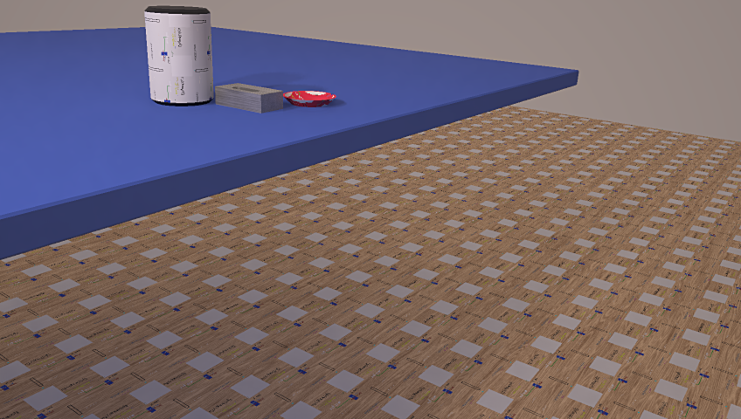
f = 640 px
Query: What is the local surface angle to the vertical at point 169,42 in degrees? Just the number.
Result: 0
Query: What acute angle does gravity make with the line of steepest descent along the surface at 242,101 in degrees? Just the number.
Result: 0
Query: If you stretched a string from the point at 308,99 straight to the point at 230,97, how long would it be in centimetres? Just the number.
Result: 10.8
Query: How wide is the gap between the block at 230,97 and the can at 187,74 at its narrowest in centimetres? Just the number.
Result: 0.7
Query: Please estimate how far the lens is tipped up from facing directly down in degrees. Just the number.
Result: 70
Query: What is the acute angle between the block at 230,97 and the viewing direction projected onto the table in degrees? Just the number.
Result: 57
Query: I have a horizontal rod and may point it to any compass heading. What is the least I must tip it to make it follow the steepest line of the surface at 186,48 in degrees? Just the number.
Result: 90
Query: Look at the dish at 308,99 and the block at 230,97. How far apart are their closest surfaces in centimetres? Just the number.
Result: 1.5
